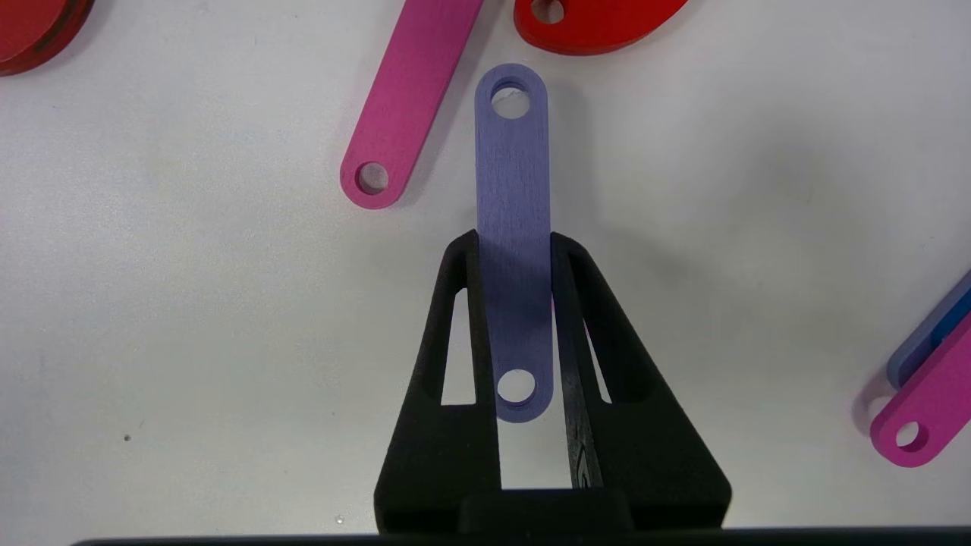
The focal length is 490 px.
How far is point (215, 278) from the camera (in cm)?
14.2
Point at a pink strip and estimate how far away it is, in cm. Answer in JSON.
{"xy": [410, 99], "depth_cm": 12.9}
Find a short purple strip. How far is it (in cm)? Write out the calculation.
Pixel: (512, 228)
Opposite edges: (510, 63), (517, 422)
Size in pixels = √((517 − 510)² + (422 − 63)²) = 359 px
Physical size ≈ 8.6 cm
Depth = focal length × physical size / size in pixels = 490 × 8.6 / 359 = 11.7 cm
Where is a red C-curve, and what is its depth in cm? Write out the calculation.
Pixel: (592, 23)
Opposite edges: (516, 28), (658, 28)
Size in pixels = 658 − 516 = 142 px
Physical size ≈ 3.7 cm
Depth = focal length × physical size / size in pixels = 490 × 3.7 / 142 = 12.8 cm
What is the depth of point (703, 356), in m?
0.15
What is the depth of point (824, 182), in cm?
14.1
